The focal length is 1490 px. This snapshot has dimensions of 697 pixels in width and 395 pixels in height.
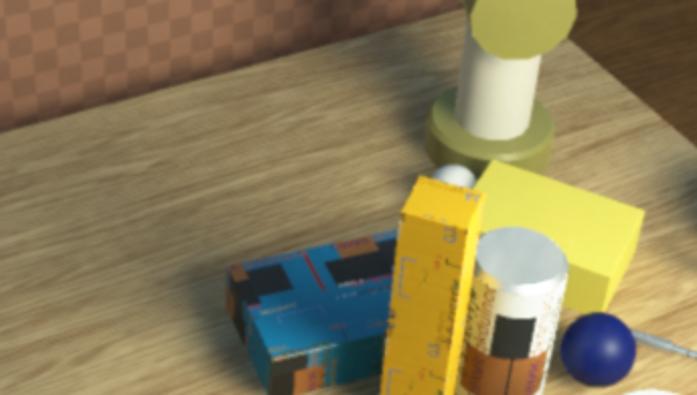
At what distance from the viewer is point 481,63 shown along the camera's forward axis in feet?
3.830

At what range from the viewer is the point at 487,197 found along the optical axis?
1135mm

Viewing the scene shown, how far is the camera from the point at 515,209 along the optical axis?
112.6 centimetres

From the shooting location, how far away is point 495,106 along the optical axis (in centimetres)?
118.6

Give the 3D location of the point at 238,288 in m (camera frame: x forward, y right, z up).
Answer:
(1.045, -0.077, -0.064)

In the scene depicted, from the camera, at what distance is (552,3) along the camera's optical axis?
1.111 meters

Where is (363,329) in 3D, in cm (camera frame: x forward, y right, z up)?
(102.1, 1.1, -9.0)

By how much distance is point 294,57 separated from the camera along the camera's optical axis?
134.2 cm

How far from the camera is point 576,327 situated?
1.028m

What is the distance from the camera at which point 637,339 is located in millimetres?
1077

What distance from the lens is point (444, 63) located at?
135.0 centimetres
